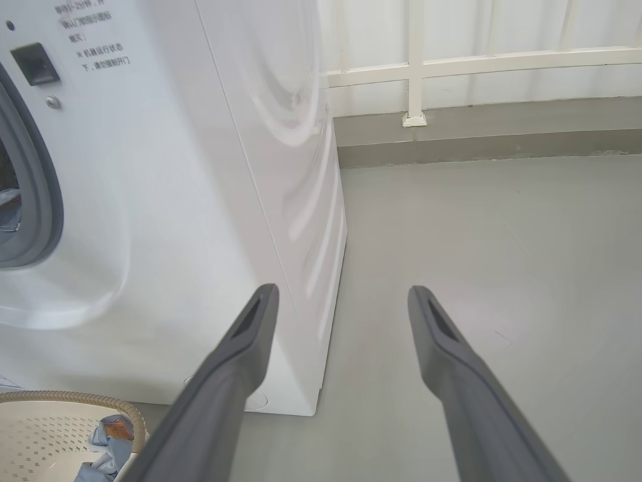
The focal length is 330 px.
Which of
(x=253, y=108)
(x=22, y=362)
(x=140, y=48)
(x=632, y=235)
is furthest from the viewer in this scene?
(x=632, y=235)

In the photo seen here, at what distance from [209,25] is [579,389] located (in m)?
0.562

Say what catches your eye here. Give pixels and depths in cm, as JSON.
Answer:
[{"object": "white railing", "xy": [507, 60], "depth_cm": 80.0}]

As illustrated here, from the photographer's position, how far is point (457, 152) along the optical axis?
858 mm

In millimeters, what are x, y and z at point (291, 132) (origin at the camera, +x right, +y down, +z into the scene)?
(-31, -114, 341)

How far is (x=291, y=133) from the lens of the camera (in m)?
0.345

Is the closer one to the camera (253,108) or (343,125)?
(253,108)

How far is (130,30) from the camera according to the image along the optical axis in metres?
0.153

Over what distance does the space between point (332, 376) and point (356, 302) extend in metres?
0.140

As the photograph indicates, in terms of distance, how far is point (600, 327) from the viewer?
18.15 inches

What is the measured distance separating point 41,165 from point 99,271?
101mm

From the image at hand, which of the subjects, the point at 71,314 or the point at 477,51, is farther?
the point at 477,51

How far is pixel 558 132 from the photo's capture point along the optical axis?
78.3 cm

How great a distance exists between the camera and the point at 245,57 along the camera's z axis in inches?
9.47

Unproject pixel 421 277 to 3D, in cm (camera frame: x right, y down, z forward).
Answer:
(18.4, 6.6, 59.2)

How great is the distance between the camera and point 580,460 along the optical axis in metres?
0.350

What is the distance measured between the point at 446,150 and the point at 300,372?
722 mm

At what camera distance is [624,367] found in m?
0.412
